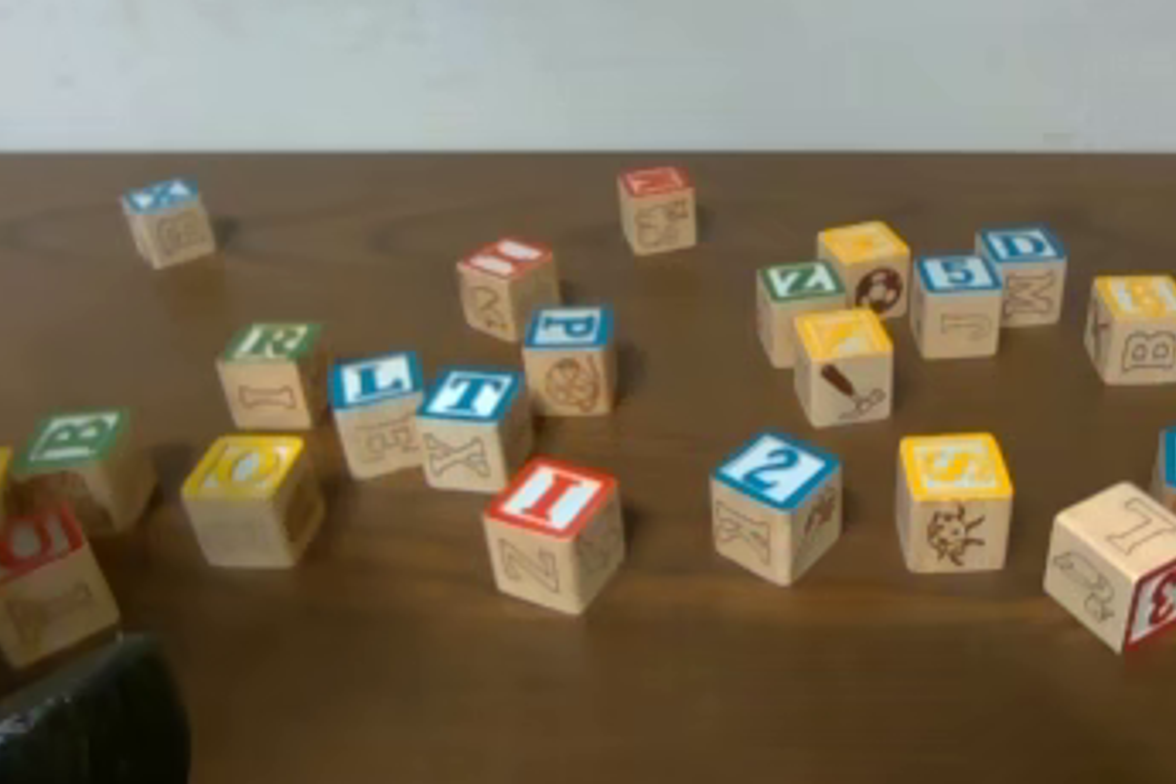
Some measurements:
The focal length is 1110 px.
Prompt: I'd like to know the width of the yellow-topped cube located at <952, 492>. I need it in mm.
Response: 32

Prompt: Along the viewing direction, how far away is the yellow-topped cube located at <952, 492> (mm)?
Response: 318

